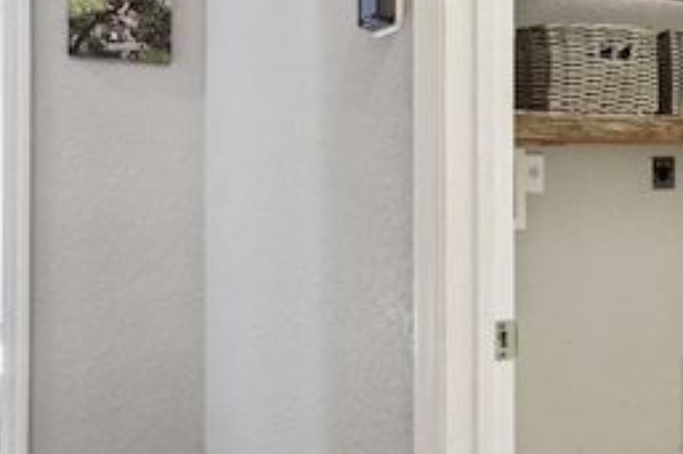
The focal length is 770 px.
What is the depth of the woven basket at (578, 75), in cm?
183.5
